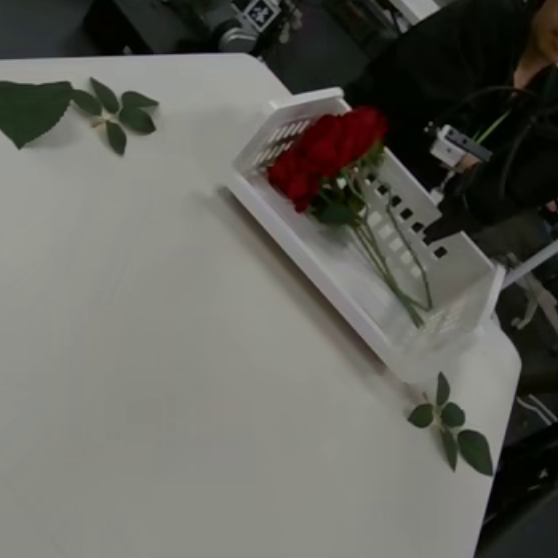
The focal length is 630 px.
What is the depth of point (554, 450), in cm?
108.6
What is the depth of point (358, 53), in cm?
437.7
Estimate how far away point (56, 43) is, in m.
2.229
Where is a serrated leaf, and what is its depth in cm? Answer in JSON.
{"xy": [21, 112], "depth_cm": 60.6}
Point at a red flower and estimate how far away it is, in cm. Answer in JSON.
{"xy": [326, 144], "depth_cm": 78.2}
